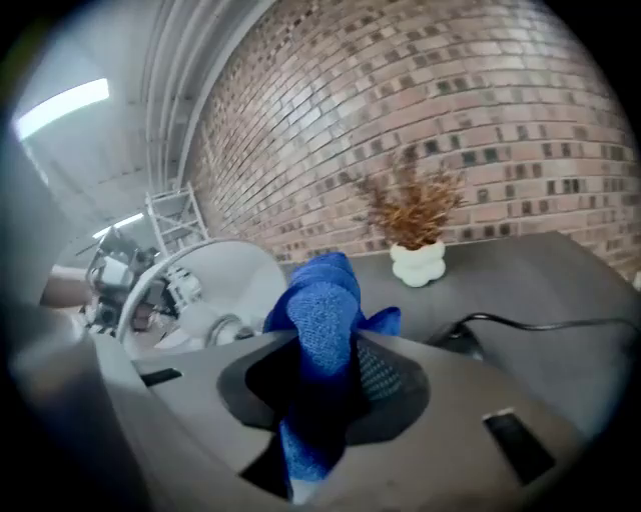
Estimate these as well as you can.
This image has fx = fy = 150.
Point x=378, y=381 lies at a distance from the cloth located at x=325, y=320 of about 5 cm.
Point x=393, y=208 is at a depth of 22 cm.
The z-distance from the camera to the cloth located at x=325, y=320 is 9 cm.
Comparing point x=215, y=210 and point x=243, y=221, the more distant object is point x=215, y=210.
Of point x=373, y=349 and point x=197, y=215, the camera is farther from point x=197, y=215.
